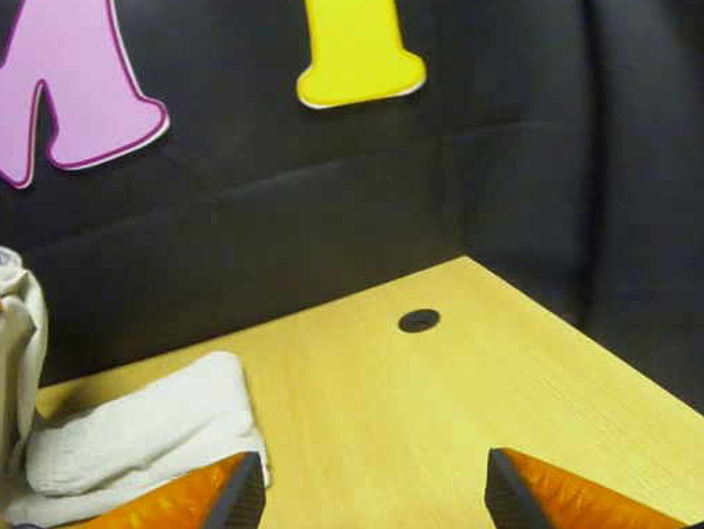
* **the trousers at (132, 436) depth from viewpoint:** 38.5 centimeters
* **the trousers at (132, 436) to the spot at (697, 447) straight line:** 53.4 centimeters
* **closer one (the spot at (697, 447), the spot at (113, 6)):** the spot at (697, 447)
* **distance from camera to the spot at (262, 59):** 47.0 centimeters
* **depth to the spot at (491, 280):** 62.8 centimeters
